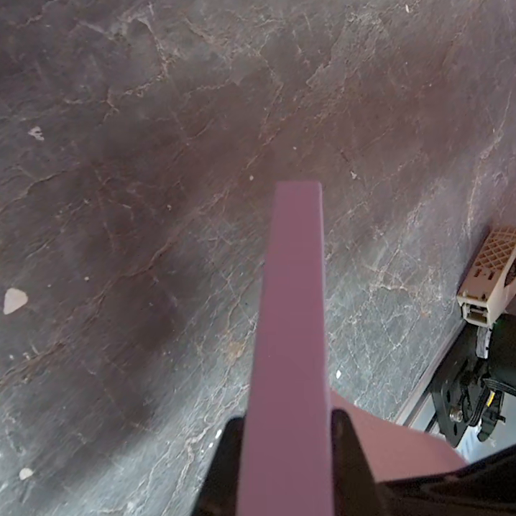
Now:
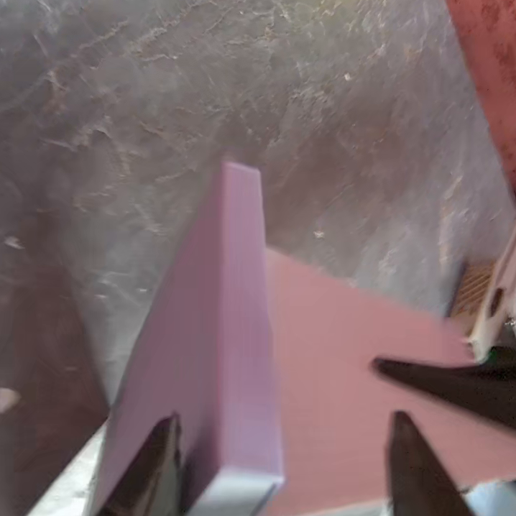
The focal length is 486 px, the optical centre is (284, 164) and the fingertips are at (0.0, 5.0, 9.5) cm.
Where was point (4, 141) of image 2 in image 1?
[34, 15]
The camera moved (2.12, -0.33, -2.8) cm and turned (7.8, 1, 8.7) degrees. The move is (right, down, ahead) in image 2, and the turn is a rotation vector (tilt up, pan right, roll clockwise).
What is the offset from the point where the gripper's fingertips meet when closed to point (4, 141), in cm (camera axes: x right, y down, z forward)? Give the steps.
In image 1: (34, 15)
Lens distortion: small, but non-square pixels can throw off triangulation
Estimated depth ≈ 21.7 cm
Right of the camera = (x - centre x) × depth / focal length = (4 - 284) × 21.7 / 486 = -12.5 cm
Down from the camera = (y - centre y) × depth / focal length = (141 - 164) × 21.7 / 486 = -1.0 cm
Offset = (right, down, depth) - fingertips = (-12.5, -1.0, 21.7) - (0.0, 5.0, 9.5) = (-12.5, -6.0, 12.2) cm
Is that point where the fingertips would close? no
